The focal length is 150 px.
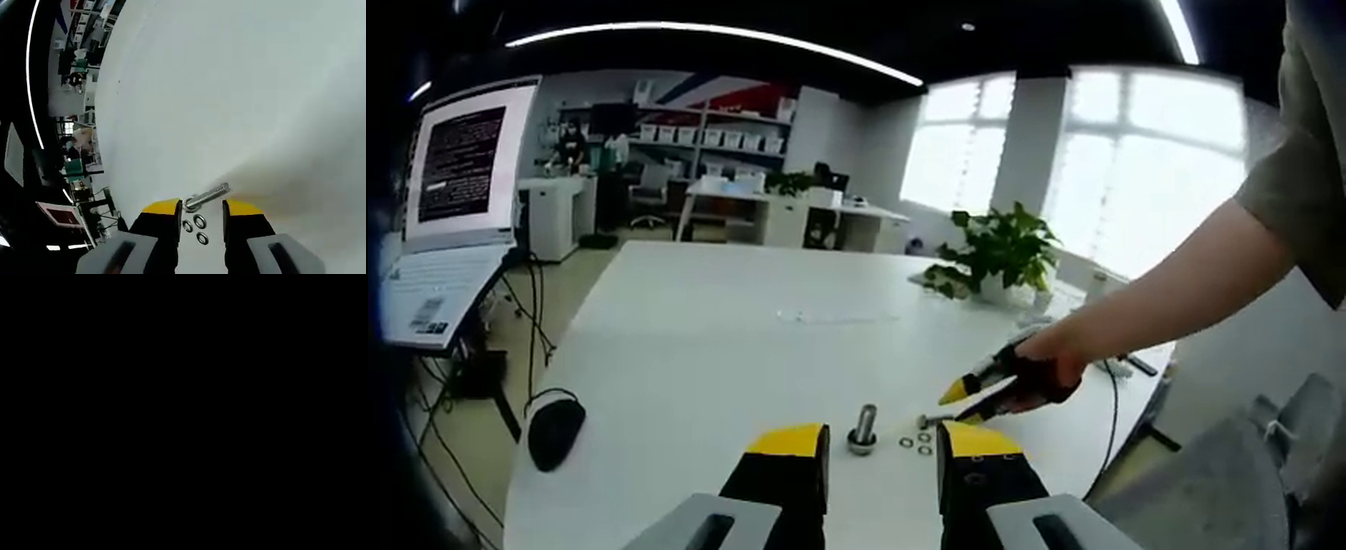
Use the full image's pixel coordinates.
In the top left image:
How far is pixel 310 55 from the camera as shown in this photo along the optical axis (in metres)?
0.06

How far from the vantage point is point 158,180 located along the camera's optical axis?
8.89 inches

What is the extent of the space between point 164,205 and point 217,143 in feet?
0.24

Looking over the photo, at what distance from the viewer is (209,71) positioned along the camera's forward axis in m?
0.14

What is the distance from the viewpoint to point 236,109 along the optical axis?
11.8 centimetres

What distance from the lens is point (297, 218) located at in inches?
3.00

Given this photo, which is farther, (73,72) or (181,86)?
(73,72)

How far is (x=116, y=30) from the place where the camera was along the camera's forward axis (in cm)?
54.3

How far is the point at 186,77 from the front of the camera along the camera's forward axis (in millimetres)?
162

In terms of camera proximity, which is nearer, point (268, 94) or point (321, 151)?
point (321, 151)

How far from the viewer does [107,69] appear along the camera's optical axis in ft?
1.88

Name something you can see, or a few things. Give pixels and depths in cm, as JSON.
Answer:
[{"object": "washers", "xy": [200, 220], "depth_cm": 15.8}, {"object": "loose bolt", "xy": [206, 195], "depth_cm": 14.0}, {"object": "white table", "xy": [279, 70], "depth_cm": 8.5}]

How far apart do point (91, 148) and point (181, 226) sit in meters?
2.36

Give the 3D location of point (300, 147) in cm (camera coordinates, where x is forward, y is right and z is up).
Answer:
(7.9, 7.8, -0.8)

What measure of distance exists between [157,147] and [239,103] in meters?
0.14

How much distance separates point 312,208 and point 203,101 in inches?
5.36

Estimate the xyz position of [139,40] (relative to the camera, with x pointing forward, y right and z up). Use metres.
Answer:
(0.279, -0.102, 0.213)

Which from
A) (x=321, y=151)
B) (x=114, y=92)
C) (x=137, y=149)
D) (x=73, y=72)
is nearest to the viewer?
(x=321, y=151)
